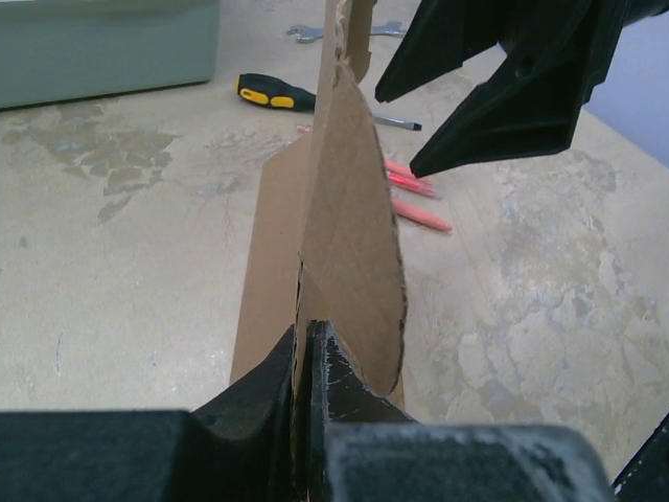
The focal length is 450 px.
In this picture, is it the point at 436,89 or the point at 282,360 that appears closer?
the point at 282,360

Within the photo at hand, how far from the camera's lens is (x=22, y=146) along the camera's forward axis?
385 millimetres

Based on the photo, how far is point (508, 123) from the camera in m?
0.219

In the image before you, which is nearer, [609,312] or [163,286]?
[163,286]

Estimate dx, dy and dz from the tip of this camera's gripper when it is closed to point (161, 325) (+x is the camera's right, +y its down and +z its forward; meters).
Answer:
(-0.112, 0.026, 0.160)

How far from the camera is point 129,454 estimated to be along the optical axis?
32mm

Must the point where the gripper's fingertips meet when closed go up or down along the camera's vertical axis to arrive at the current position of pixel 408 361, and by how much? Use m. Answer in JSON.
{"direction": "down", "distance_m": 0.054}

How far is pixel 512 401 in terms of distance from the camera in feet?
1.040

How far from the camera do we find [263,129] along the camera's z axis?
451 millimetres

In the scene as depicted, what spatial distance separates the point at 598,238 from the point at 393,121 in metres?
0.238

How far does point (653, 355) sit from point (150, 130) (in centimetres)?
48.3

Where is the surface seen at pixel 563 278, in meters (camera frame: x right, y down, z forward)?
(0.204, 0.025, 0.396)

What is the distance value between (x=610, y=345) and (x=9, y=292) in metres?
0.453

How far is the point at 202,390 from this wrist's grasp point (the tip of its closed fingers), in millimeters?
171

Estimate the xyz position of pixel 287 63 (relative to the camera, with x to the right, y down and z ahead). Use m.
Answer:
(-0.055, -0.221, 0.531)

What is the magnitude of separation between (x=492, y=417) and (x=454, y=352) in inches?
2.01

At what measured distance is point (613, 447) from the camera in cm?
30.8

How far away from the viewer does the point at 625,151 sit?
0.538 meters

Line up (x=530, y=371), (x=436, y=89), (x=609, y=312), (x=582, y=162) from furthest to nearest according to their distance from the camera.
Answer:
1. (x=436, y=89)
2. (x=582, y=162)
3. (x=609, y=312)
4. (x=530, y=371)

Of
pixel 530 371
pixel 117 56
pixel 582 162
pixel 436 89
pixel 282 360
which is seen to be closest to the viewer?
pixel 282 360

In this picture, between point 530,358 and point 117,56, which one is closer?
point 530,358

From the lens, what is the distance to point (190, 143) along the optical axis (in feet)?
1.382

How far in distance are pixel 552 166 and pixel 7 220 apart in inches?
20.37

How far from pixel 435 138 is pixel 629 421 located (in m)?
0.261

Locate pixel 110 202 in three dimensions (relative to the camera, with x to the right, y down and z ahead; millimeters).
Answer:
(-182, -39, 365)

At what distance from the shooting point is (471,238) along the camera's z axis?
1.332 feet

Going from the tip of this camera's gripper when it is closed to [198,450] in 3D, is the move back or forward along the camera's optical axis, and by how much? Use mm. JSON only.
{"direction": "back", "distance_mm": 109}
